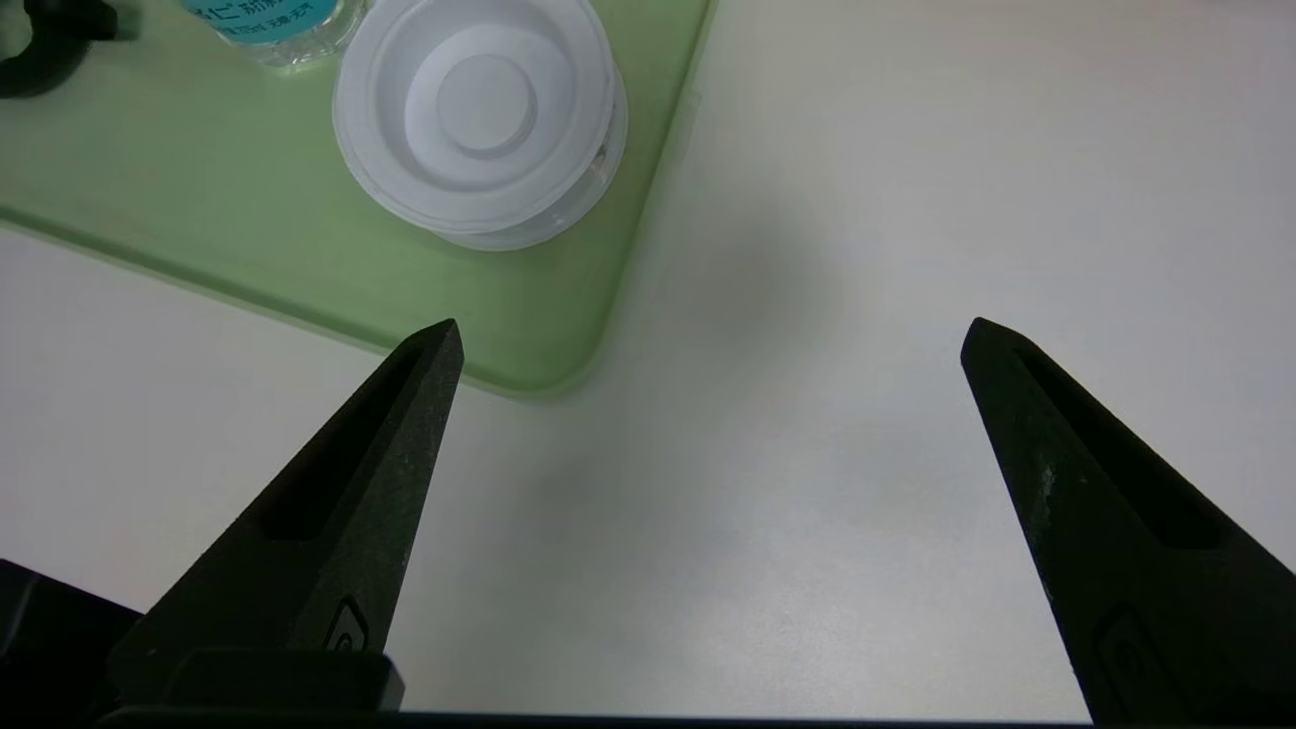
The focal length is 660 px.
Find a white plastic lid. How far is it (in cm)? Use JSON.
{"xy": [474, 94], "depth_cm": 25.2}
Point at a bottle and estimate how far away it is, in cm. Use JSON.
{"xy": [290, 31], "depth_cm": 25.6}
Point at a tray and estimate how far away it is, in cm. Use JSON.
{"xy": [173, 170], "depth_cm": 28.5}
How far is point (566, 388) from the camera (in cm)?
26.6
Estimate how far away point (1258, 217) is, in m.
0.246
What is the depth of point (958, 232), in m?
0.255
